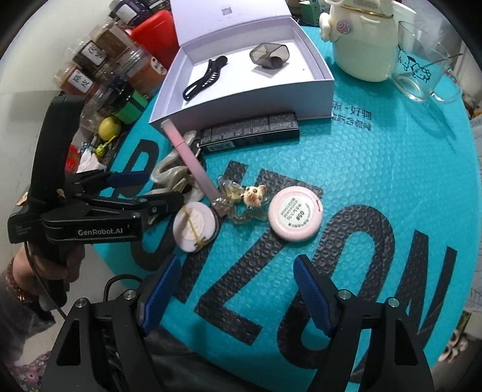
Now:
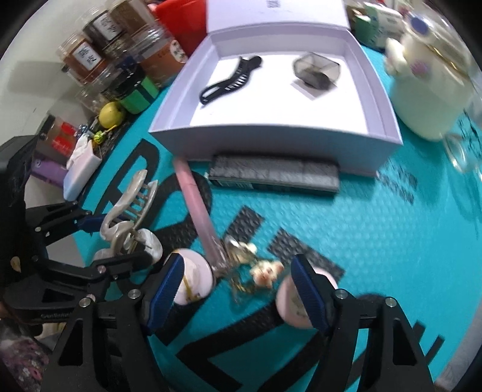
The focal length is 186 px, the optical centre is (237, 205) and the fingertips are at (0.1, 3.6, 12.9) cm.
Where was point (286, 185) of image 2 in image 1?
[257, 135]
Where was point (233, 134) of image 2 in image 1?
[212, 108]
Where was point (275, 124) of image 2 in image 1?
[240, 92]
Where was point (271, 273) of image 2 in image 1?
[257, 193]
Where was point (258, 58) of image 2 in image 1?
[223, 57]
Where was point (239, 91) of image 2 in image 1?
[212, 85]
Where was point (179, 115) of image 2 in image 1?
[170, 109]
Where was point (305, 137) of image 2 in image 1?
[262, 97]
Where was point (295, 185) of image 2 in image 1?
[264, 132]
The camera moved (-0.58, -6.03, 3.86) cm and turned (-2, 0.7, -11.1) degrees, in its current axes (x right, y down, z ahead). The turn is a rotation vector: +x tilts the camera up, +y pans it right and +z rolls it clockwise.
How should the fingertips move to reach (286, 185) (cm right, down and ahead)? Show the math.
Same point in image 1: (257, 135)
Lens distortion: too large to triangulate
Estimated depth ≈ 15.0 cm
Right of the camera = (x - centre x) · depth / focal length = (286 - 237) · 15.0 / 186 = 4.0 cm
Down from the camera = (y - centre y) · depth / focal length = (185 - 205) · 15.0 / 186 = -1.6 cm
Offset = (right, down, depth) - fingertips = (4.0, -1.6, 15.0) - (0.1, 3.6, 12.9) = (3.9, -5.2, 2.1) cm
If I closed now, would that point be between the fingertips? no
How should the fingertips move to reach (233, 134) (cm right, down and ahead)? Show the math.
Same point in image 1: (212, 108)
Lens distortion: too large to triangulate
Estimated depth ≈ 14.0 cm
Right of the camera ≈ -0.3 cm
Down from the camera ≈ -5.7 cm
Offset = (right, down, depth) - fingertips = (-0.3, -5.7, 14.0) - (0.1, 3.6, 12.9) = (-0.4, -9.3, 1.1) cm
If I closed now, would that point be between the fingertips? no
